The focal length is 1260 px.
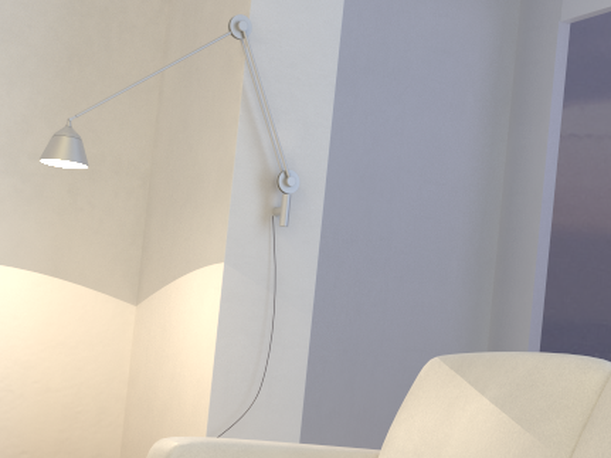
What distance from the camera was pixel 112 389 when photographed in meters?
4.63

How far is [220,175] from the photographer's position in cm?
422

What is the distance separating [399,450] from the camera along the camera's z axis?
10.3ft

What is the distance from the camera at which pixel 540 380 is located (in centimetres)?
286

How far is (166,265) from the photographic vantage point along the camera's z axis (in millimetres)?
4502

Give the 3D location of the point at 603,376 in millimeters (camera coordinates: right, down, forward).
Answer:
(629, 317, 2766)

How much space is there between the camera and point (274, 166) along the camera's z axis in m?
4.22

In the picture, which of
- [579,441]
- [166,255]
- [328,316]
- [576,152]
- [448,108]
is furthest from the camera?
[576,152]

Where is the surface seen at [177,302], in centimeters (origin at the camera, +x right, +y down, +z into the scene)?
(-44, 26, 437)

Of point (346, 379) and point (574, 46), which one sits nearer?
point (346, 379)

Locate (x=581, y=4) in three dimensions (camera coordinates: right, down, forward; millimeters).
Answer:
(1403, -1142, 6786)

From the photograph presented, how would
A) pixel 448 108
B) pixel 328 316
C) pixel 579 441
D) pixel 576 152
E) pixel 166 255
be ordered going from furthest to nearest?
1. pixel 576 152
2. pixel 448 108
3. pixel 328 316
4. pixel 166 255
5. pixel 579 441

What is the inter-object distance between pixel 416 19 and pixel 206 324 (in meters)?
3.19

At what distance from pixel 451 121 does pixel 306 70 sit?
9.06 ft

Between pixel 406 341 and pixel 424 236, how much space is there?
22.4 inches

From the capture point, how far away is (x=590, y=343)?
9947mm

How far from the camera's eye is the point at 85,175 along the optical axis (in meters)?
4.63

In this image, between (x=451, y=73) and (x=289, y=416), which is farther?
(x=451, y=73)

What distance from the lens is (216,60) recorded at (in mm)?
4377

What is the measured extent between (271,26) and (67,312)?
4.19 feet

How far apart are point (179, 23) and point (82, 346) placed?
125cm

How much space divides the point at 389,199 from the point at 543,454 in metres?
4.05

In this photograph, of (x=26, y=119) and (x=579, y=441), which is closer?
(x=579, y=441)
